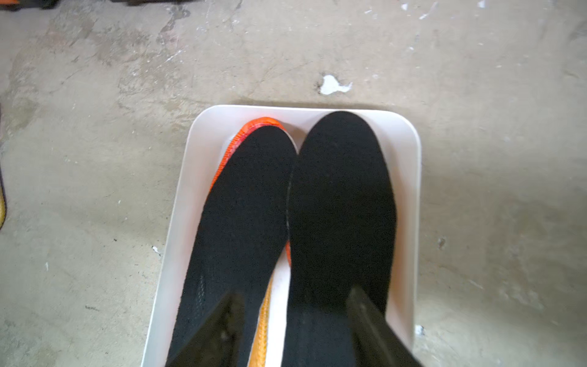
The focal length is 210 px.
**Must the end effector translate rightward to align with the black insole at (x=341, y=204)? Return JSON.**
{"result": true}

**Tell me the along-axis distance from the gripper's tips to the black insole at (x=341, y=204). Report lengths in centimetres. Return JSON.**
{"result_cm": 6.9}

